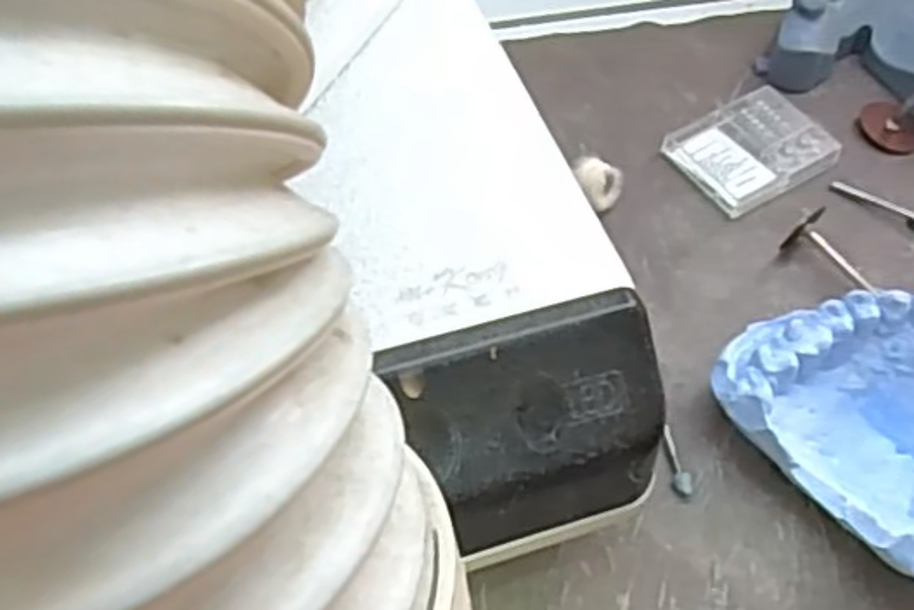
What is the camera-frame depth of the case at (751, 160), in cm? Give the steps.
Edge pixels: (660, 150), (841, 146)
True size across the line of sight ~ 5.7 cm
Size in the image = sqrt((841 - 660)**2 + (150 - 146)**2) = 181 px
Focal length ~ 990 px
Depth = focal length * true size / size in the image = 990 * 5.7 / 181 = 31.2 cm
